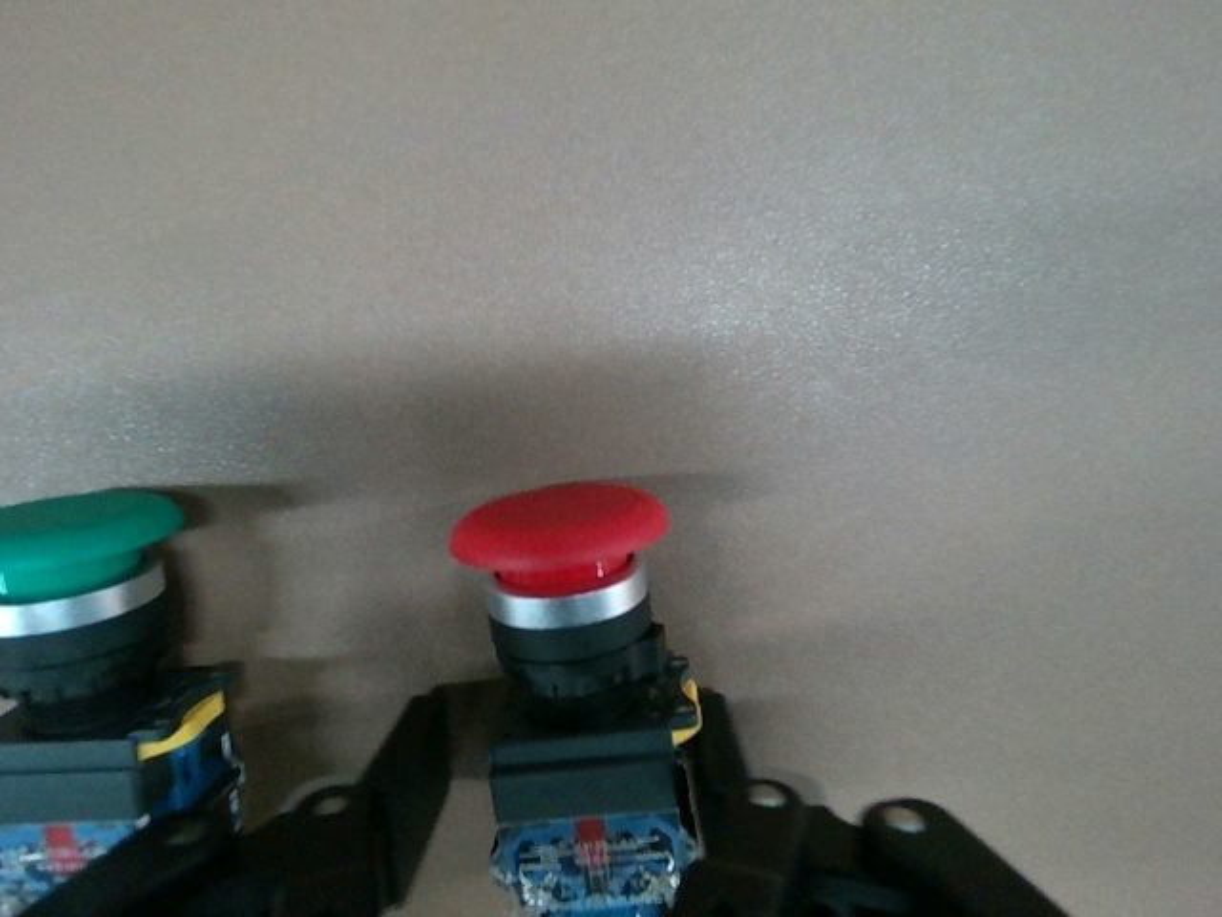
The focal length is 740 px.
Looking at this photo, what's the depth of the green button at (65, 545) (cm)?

Around 12.6 centimeters.

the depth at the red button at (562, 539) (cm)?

Approximately 12.7 centimeters.

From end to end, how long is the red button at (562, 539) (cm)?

I'd put the red button at (562, 539) at 3.8 centimeters.

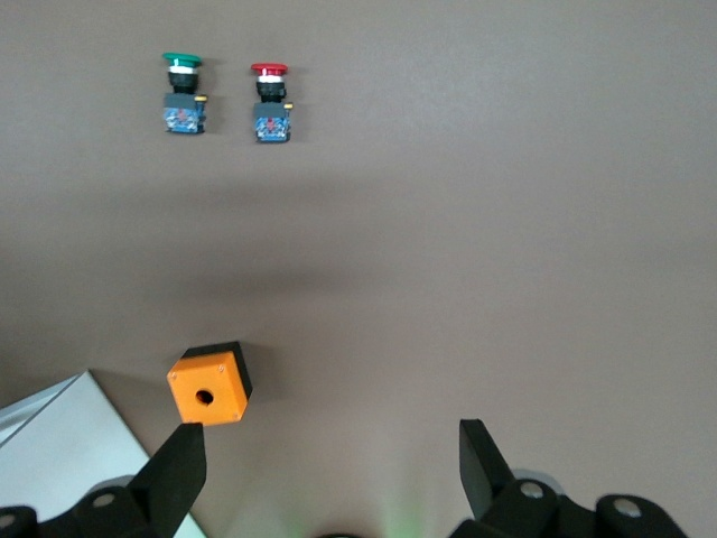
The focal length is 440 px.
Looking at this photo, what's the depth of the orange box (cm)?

Around 51.8 centimeters.

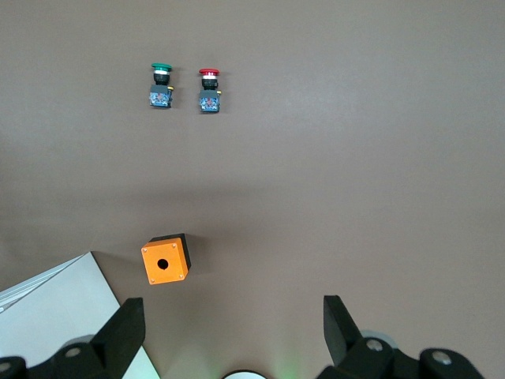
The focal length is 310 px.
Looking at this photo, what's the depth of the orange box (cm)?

Around 59.8 centimeters.

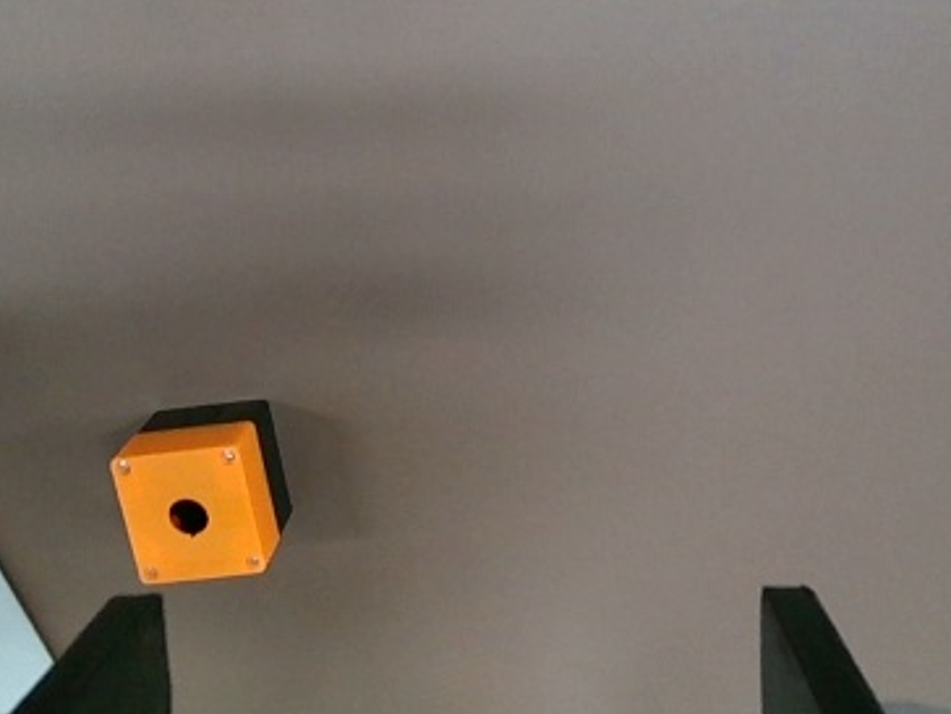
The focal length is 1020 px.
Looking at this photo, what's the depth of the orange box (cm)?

Around 55.0 centimeters.

